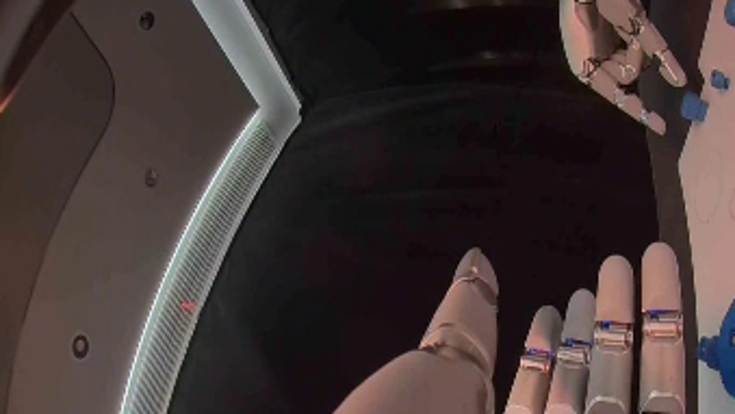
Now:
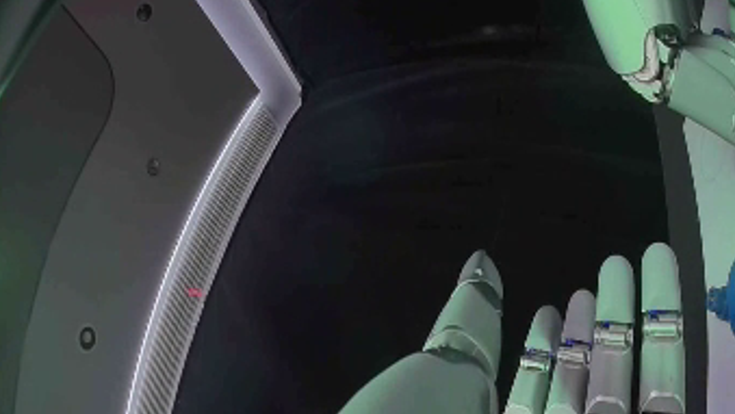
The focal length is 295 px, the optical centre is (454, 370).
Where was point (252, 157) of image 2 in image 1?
[250, 171]
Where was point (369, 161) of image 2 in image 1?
[366, 183]
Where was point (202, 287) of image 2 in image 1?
[197, 299]
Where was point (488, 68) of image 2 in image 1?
[486, 93]
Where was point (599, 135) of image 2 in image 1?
[594, 164]
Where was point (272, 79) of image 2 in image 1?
[271, 95]
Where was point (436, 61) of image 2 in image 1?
[435, 84]
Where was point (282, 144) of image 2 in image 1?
[281, 160]
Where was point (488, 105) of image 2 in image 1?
[485, 131]
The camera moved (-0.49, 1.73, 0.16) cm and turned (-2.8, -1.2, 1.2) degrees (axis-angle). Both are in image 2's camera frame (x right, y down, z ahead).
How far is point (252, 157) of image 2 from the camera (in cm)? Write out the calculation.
Same point in image 1: (250, 171)
Lens distortion: too large to triangulate
Depth by eye ≈ 89.1 cm
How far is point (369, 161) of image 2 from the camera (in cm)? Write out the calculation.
Same point in image 1: (366, 183)
Lens distortion: too large to triangulate
Depth by eye ≈ 76.9 cm
